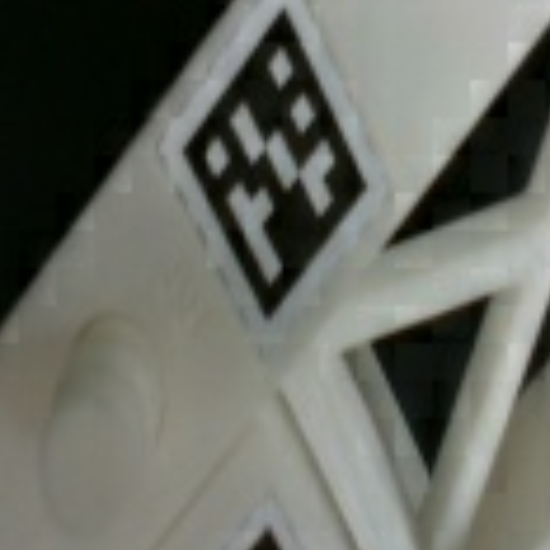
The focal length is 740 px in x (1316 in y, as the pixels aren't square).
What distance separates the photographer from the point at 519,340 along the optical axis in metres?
0.122

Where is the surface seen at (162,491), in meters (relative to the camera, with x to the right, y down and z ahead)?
(-0.018, 0.019, 0.122)

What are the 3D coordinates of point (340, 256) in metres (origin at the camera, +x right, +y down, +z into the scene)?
(0.010, -0.002, 0.113)

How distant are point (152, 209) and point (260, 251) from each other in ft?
0.054

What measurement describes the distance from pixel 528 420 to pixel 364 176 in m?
0.051

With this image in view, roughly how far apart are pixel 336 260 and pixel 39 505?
0.052 metres

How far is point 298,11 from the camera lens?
107 millimetres

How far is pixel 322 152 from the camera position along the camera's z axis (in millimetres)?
111

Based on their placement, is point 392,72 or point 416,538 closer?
point 392,72

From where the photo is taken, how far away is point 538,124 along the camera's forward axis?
0.134 metres

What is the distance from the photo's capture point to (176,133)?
111 millimetres

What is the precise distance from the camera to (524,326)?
12.2 centimetres

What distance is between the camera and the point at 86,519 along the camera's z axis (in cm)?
10.7

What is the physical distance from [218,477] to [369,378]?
31mm

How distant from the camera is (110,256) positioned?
115 millimetres

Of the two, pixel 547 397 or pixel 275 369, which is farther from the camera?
pixel 547 397

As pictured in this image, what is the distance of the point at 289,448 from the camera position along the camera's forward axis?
12.2 cm

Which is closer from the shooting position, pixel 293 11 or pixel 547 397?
pixel 293 11

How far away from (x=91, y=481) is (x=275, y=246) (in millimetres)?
32

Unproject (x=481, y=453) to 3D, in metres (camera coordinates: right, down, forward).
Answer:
(0.036, 0.018, 0.126)
